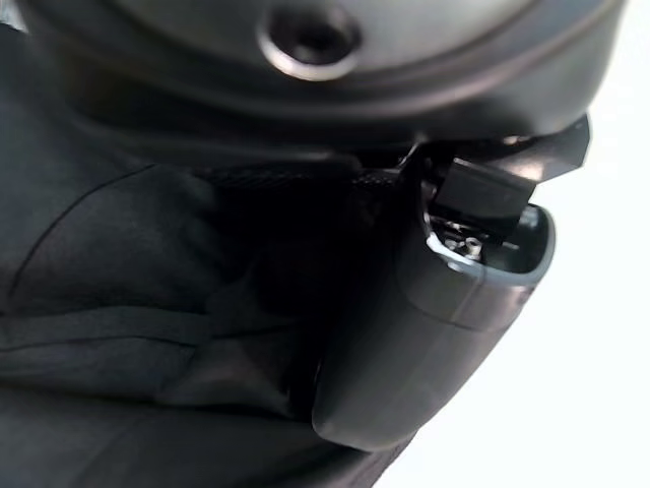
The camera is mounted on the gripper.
> Measure the spot at column 511, row 313 to the spot at column 179, row 401, straight line. Report lengths in inches. No need to be exact. Tell me briefly.
About 4 inches.
> Measure the spot at column 377, row 455 to the spot at column 25, row 410, straight line. Report lengths in inches. No need to be exact. Tell me briefly.
About 5 inches.
> Measure the spot at column 360, row 375 to the spot at column 128, row 416, straight line. Report lengths in inches. No need to be exact. Tell me briefly.
About 3 inches.
> Determine whether the spot at column 25, row 410 is positioned at a distance of less than 2 inches from the camera.
No.
> What distance separates the spot at column 128, row 416 from the camera? Report lengths in inches. No need to be exact. Tell me briefly.
That's 4 inches.
